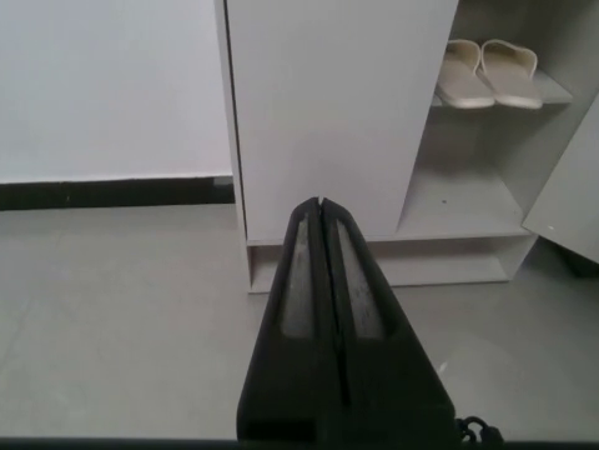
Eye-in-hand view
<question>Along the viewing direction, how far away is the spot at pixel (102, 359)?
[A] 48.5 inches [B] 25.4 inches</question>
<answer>[B]</answer>
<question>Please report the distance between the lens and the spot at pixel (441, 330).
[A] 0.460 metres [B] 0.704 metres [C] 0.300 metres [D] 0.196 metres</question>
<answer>[B]</answer>
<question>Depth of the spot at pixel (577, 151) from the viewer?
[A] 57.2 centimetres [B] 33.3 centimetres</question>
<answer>[A]</answer>
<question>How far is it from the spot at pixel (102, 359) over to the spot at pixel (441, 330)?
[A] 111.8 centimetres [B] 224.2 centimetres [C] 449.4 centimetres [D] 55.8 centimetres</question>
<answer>[D]</answer>
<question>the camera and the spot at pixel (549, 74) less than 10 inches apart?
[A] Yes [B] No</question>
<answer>[B]</answer>
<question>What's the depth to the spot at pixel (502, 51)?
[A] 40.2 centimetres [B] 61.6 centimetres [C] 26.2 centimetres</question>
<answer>[B]</answer>
